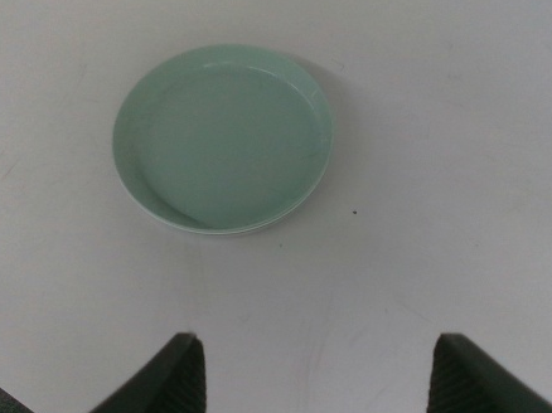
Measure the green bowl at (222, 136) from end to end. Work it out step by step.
Actual span ≈ 18.5 cm
Endpoints: (114, 139), (330, 139)
Span in pixels = 330 − 114 = 216 px
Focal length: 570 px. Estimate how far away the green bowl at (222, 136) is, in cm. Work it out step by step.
Distance from the camera = focal length × actual span / span in pixels = 570 × 18.5 / 216 = 48.8 cm
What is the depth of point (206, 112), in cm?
50.9
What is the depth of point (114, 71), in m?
0.54
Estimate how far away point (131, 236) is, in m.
0.47
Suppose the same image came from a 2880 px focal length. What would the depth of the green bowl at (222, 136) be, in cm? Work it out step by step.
Distance from the camera = focal length × actual span / span in pixels = 2880 × 18.5 / 216 = 246.7 cm
